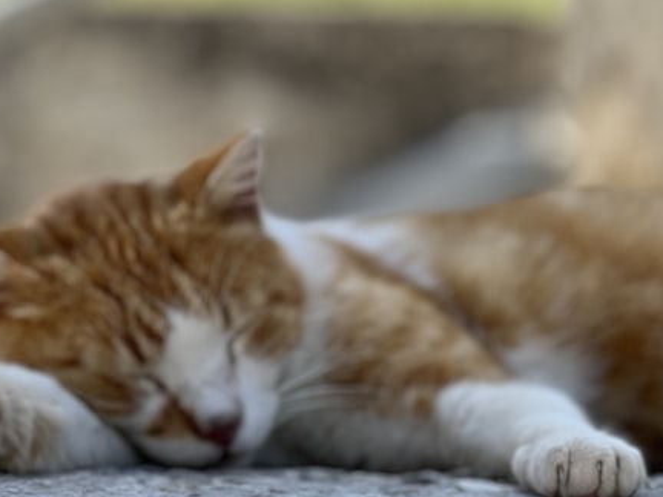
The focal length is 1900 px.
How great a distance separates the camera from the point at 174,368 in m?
2.33

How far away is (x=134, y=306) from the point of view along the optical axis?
235 cm

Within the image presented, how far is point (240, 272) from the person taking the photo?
8.09 feet

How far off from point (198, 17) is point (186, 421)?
15.9 feet

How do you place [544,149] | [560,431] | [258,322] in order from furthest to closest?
[544,149], [258,322], [560,431]

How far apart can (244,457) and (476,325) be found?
1.58ft

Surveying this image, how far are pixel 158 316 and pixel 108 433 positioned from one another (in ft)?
0.52

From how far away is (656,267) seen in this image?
2.68 meters

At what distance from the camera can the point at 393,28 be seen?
720 cm

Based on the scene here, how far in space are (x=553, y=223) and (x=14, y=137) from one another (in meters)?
4.23

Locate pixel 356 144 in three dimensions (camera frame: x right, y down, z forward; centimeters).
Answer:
(10, -39, 720)

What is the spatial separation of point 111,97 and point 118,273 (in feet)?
15.1

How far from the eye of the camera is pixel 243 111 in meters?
7.03

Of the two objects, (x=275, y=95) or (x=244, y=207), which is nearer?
(x=244, y=207)

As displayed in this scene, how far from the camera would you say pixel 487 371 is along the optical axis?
8.02ft

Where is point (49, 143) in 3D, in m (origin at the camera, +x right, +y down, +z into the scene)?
(-1.00, -0.37, 6.84)

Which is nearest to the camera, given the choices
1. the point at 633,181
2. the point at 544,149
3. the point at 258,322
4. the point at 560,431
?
the point at 560,431

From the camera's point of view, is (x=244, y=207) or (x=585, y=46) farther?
(x=585, y=46)

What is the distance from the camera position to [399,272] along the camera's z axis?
271 centimetres

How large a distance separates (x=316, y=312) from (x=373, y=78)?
15.7 feet

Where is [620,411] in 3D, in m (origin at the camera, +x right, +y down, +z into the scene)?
(0.40, 0.22, 2.59)

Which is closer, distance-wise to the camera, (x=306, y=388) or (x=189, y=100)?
(x=306, y=388)

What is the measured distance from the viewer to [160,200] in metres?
2.50
